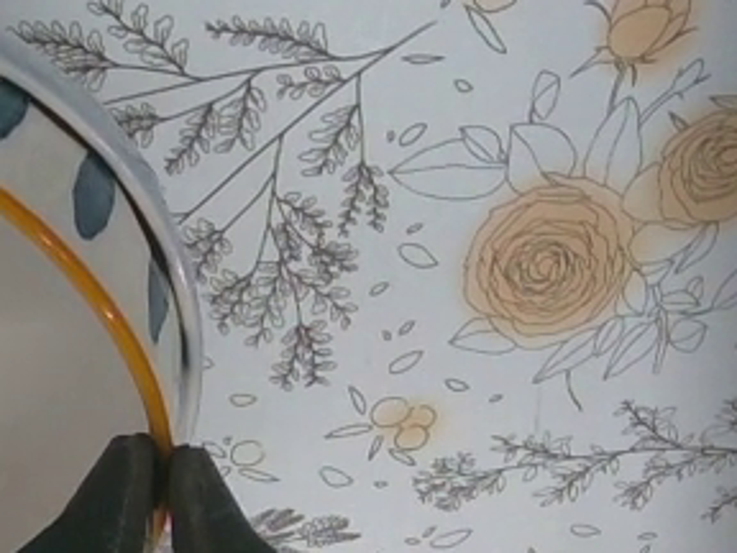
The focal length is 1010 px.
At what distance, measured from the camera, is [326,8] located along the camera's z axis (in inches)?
8.16

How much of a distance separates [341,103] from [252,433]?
84mm

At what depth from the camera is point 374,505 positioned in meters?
0.263

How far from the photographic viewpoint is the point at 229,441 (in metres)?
0.246

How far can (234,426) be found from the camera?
0.802ft

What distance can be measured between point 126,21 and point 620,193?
4.52 inches

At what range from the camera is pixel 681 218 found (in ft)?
0.804

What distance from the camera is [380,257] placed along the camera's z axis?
0.766ft

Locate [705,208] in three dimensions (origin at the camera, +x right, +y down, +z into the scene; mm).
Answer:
(74, -15, 245)

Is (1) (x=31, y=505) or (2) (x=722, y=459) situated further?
(2) (x=722, y=459)

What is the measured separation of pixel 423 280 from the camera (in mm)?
238

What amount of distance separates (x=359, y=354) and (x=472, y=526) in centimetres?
6.3

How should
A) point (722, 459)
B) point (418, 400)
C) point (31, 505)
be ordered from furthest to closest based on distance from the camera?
point (722, 459) → point (418, 400) → point (31, 505)

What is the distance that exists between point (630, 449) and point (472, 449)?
0.041m

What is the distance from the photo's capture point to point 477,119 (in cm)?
22.4

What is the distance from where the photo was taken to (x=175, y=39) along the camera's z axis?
20.3cm

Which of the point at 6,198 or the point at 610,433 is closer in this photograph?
the point at 6,198

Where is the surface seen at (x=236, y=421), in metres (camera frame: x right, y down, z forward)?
(-0.032, 0.035, 0.244)

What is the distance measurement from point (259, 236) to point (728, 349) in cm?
11.9

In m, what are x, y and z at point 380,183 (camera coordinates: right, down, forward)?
(0.002, -0.020, 0.226)

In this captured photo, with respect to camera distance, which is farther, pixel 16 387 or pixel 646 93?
pixel 646 93

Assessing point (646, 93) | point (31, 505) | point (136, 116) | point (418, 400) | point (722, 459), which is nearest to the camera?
point (31, 505)

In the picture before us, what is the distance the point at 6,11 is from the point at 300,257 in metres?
0.082
